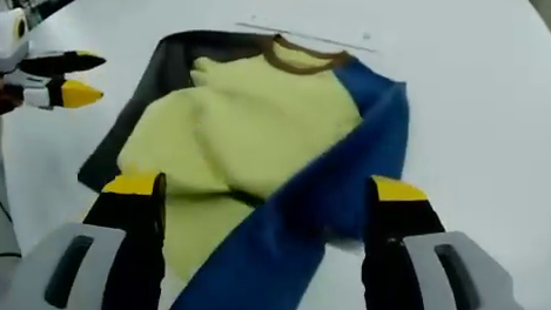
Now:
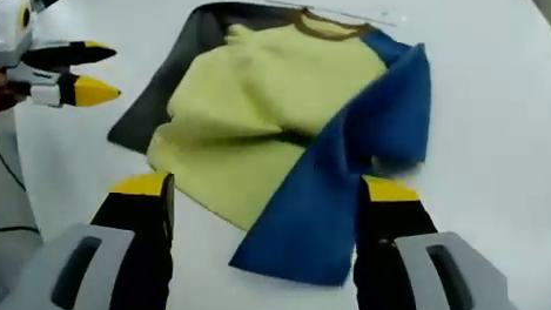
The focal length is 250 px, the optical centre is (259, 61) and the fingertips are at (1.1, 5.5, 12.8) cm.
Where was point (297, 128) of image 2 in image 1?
[246, 189]
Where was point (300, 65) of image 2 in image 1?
[263, 108]
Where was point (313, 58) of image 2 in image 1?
[278, 98]
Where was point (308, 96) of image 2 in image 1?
[262, 152]
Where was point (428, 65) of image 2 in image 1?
[407, 112]
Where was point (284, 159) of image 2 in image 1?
[230, 218]
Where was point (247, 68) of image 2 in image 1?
[199, 118]
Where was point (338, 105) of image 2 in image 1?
[295, 164]
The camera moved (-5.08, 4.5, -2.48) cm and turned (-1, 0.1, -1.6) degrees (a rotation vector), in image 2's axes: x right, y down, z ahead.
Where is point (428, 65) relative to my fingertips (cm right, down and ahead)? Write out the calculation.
Same point in image 1: (407, 112)
Lens distortion: too large to triangulate
Estimated depth ≈ 24.8 cm
Right of the camera ≈ 20.0 cm
Down from the camera ≈ 0.5 cm
From the fingertips = (right, down, depth) - fingertips = (20.0, 0.5, 24.8) - (1.1, 5.5, 12.8) = (18.9, -5.0, 12.0) cm
Would the fingertips close on that exact spot? no
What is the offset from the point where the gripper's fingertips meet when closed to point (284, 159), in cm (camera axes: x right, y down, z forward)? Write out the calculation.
Same point in image 1: (230, 218)
Lens distortion: too large to triangulate
Estimated depth ≈ 21.3 cm
Right of the camera ≈ 2.3 cm
Down from the camera ≈ 8.8 cm
From the fingertips = (right, down, depth) - fingertips = (2.3, 8.8, 21.3) - (1.1, 5.5, 12.8) = (1.2, 3.3, 8.5) cm
Would the fingertips close on that exact spot? no
